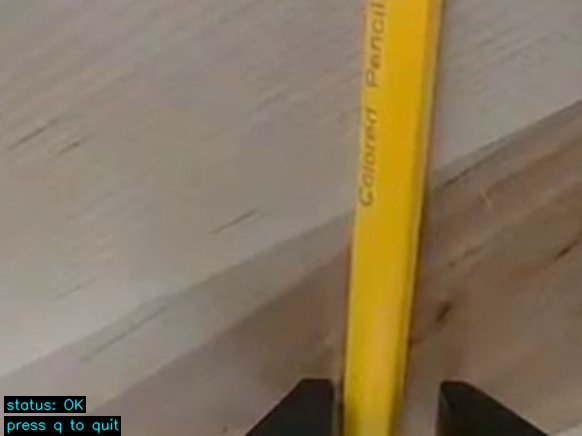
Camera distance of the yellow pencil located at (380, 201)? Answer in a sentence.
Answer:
The scene depth at the yellow pencil located at (380, 201) is 9 cm.
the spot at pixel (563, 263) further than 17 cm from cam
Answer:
nope
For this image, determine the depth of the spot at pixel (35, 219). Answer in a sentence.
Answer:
From the lens, the spot at pixel (35, 219) is about 10 cm away.
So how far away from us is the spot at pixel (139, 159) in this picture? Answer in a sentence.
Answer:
The range from the camera to the spot at pixel (139, 159) is 9 cm.
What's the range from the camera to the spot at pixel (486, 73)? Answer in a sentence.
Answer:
The spot at pixel (486, 73) lies at roughly 9 cm from the camera.
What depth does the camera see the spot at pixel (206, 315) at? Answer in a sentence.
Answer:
The depth of the spot at pixel (206, 315) is 10 cm.
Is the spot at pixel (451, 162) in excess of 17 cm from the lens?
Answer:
nope
